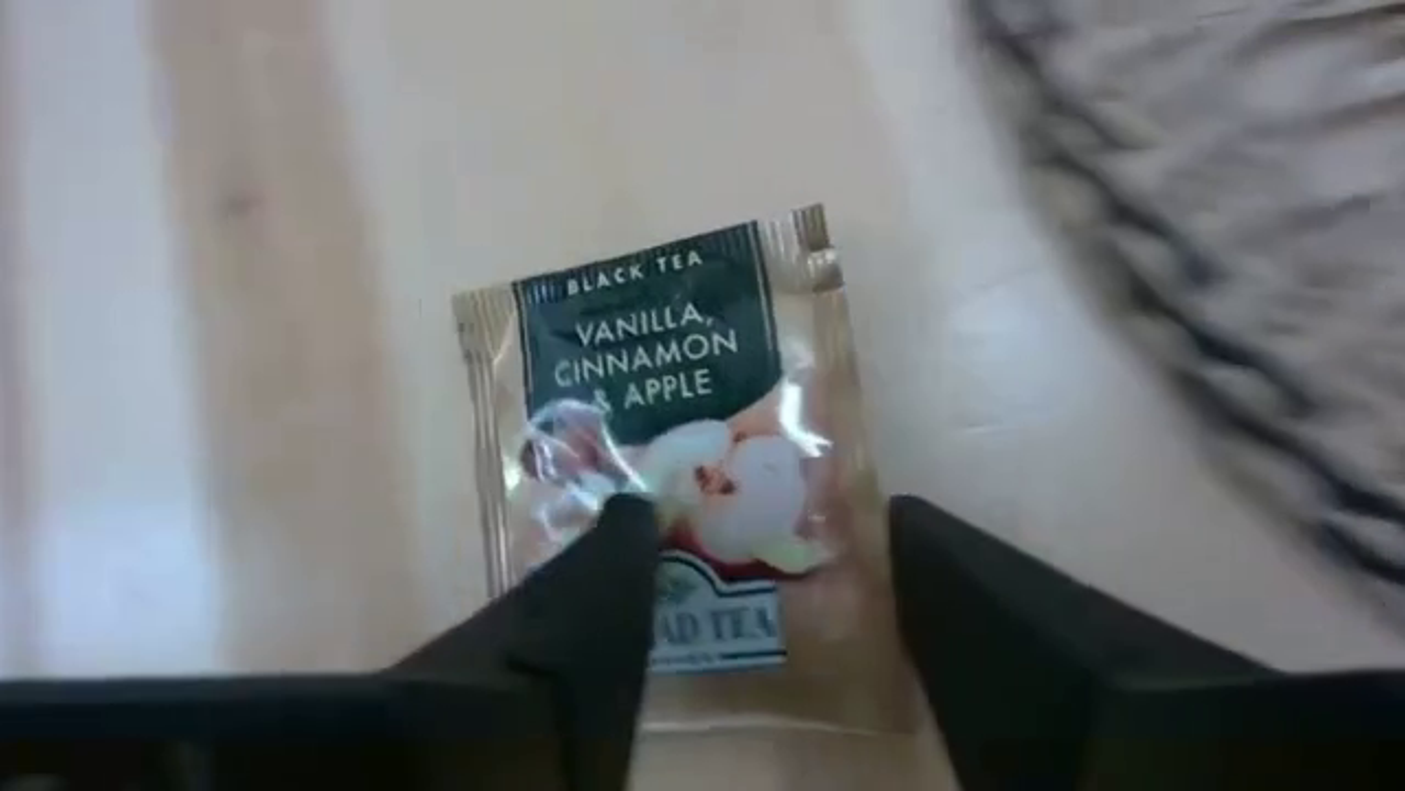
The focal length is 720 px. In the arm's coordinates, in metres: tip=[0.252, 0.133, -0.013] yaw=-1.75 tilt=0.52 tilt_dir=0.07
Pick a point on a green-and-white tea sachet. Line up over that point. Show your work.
Green-and-white tea sachet: at (670, 449)
Spot straight below the gripper: (773, 521)
Gap right in the image: about -0.014 m
Gap up in the image: about 0.011 m
Image right, in the arm's axes = (cos(yaw), sin(yaw)) = (cos(-1.75), sin(-1.75)) = (-0.178, -0.984)
Image up, in the arm's axes = (-sin(yaw), cos(yaw)) = (0.984, -0.178)
Move = gap right * image right + gap up * image up = -0.014 * (-0.178, -0.984) + 0.011 * (0.984, -0.178) = (0.013, 0.012) m
Target = tip + move = (0.252, 0.133) + (0.013, 0.012) = (0.265, 0.145) m
Length of the move = sqrt(0.013^2 + 0.012^2) = 0.018 m
Lined up before the move (within 0.02 m)? 0.018 < 0.02, so yes
